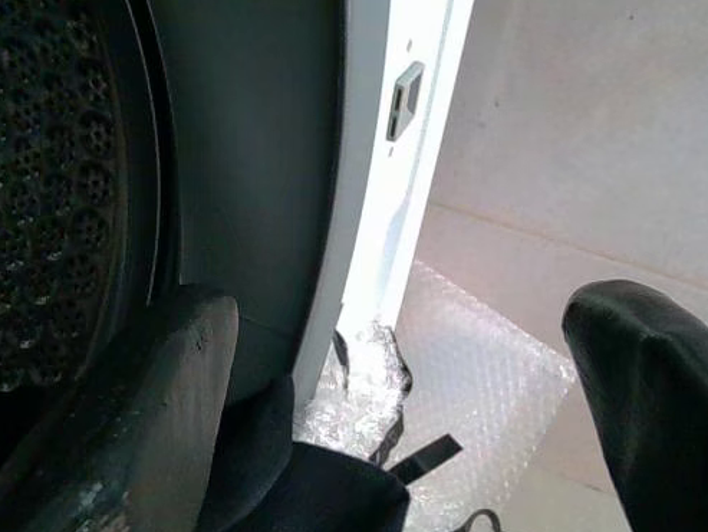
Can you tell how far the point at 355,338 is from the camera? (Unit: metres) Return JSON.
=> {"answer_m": 0.259}
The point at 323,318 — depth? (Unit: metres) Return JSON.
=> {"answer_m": 0.219}
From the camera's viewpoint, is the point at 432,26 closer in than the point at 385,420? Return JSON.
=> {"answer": true}
